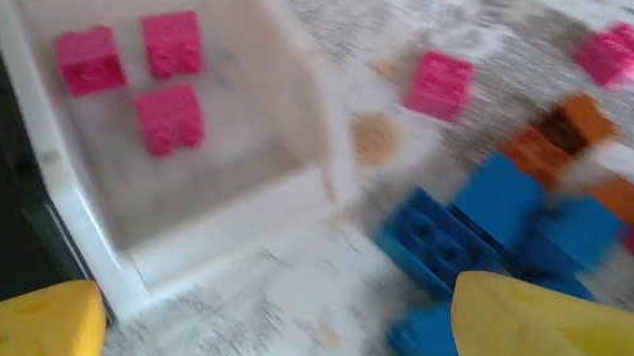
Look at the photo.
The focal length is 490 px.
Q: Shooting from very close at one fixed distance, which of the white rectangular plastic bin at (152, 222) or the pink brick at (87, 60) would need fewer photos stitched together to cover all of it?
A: the pink brick
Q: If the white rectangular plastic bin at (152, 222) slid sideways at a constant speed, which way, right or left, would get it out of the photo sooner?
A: left
